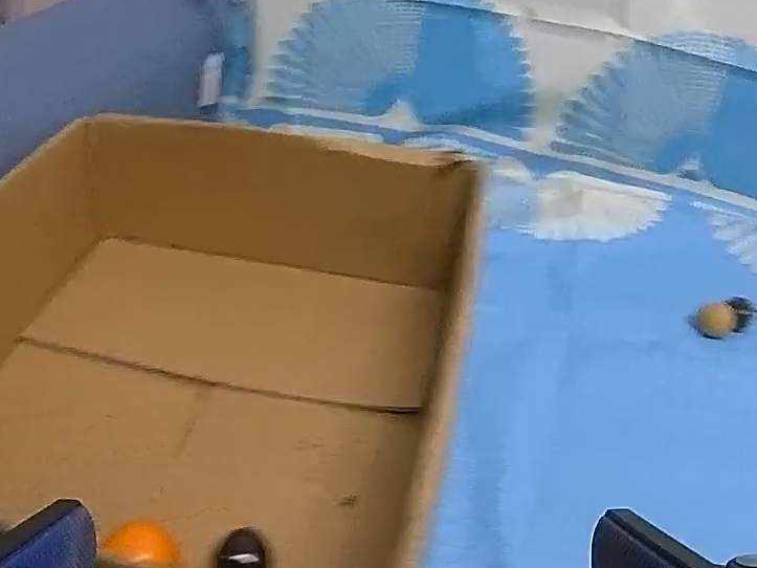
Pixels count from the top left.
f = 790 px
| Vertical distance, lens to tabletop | 34.7 centimetres |
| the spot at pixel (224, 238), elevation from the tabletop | 4.6 centimetres |
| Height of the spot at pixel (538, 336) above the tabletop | 0.0 centimetres |
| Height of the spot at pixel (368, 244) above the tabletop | 5.5 centimetres |
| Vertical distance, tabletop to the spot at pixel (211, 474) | 3.0 centimetres |
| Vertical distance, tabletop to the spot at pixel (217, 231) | 5.0 centimetres |
